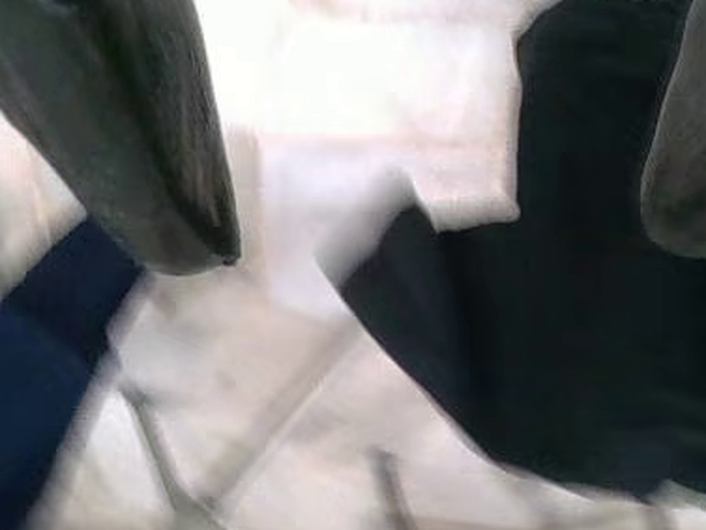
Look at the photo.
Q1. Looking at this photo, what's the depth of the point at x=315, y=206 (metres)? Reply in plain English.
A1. The depth is 0.953 metres.

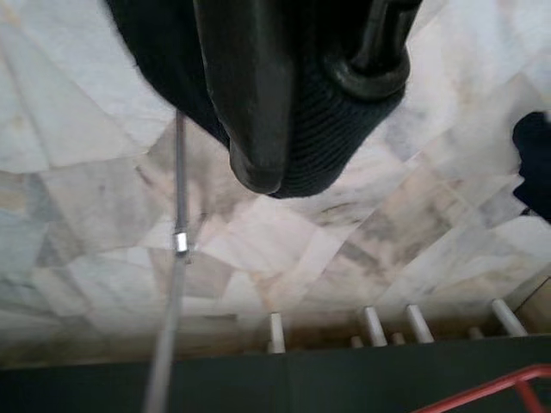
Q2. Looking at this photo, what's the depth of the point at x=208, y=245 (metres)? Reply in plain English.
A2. The depth is 1.064 metres.

